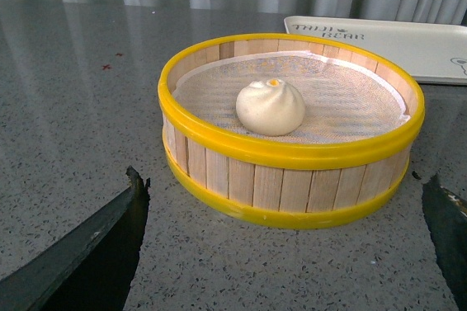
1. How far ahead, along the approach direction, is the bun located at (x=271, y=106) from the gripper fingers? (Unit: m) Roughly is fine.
Moving straight along its axis, the tool tip reaches the level of the bun located at (x=271, y=106) after 0.15 metres.
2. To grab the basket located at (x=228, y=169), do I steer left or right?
The side of the gripper that the basket located at (x=228, y=169) is on is the left.
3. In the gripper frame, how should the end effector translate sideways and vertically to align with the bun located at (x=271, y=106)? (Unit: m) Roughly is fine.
To center the bun located at (x=271, y=106) on the tool axis, the gripper moves 0.01 metres right and 0.05 metres down.
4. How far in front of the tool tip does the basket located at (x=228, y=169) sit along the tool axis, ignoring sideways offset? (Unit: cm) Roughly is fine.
Looking down the gripper's axis, the fingertips are behind the basket located at (x=228, y=169) by 9 centimetres.
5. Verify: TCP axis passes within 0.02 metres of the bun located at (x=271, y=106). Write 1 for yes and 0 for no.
0
